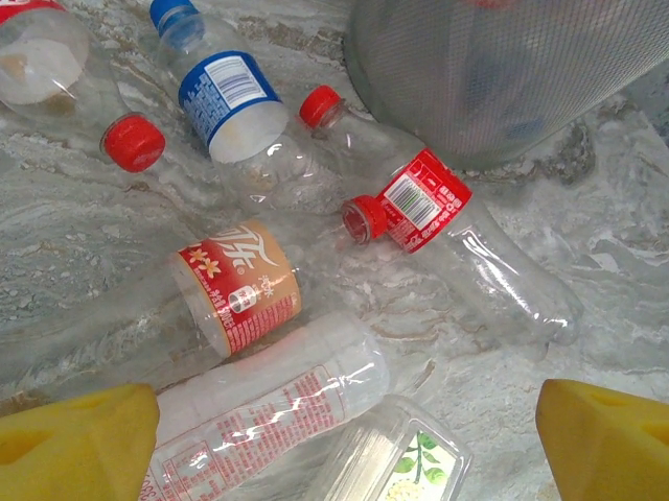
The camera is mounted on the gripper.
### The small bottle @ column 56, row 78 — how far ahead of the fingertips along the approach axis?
0.170 meters

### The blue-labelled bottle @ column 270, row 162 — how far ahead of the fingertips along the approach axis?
0.168 meters

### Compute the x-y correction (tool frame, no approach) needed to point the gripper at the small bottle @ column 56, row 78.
left 0.158 meters, up 0.061 meters

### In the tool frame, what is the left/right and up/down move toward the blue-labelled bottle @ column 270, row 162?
left 0.044 meters, up 0.015 meters

